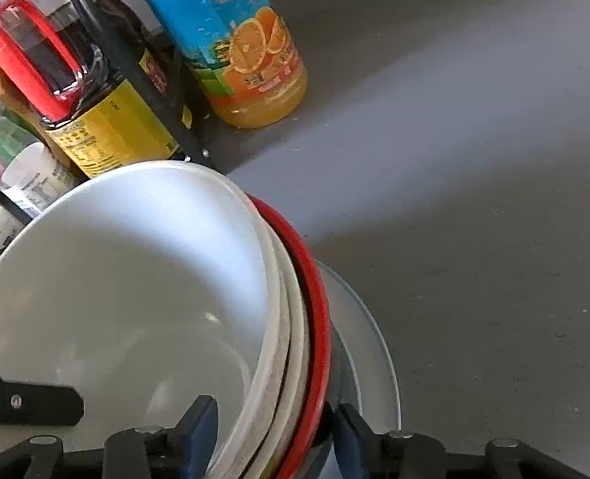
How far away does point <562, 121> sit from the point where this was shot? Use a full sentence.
The camera sees point <562, 121> at a depth of 11.5in.
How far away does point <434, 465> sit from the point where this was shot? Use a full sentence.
The camera sees point <434, 465> at a depth of 3.0in.
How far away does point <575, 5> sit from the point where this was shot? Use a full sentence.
The camera sees point <575, 5> at a depth of 14.0in.
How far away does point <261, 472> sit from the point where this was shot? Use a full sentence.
The camera sees point <261, 472> at a depth of 4.1in.
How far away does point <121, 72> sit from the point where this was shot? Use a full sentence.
The camera sees point <121, 72> at a depth of 11.1in.
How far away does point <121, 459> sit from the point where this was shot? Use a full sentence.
The camera sees point <121, 459> at a depth of 3.0in.
